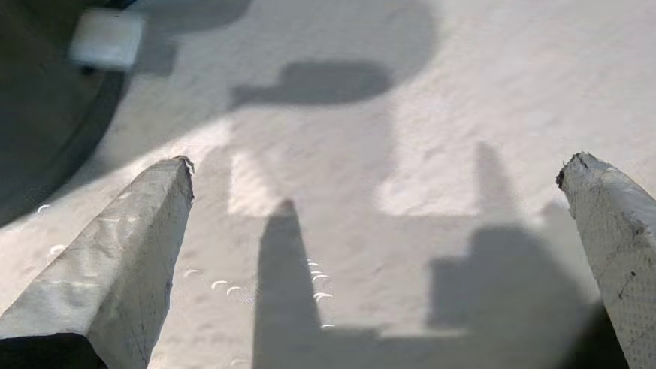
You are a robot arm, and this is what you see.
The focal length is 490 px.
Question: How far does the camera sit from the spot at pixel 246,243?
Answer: about 187 mm

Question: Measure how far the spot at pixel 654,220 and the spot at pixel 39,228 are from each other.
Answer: about 200 mm

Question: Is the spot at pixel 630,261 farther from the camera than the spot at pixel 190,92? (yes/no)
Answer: no

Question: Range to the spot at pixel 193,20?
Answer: about 224 mm

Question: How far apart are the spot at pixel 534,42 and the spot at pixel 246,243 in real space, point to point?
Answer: about 157 mm

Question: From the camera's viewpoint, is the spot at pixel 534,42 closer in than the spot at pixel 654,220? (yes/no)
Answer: no

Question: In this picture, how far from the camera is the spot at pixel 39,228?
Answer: about 188 mm

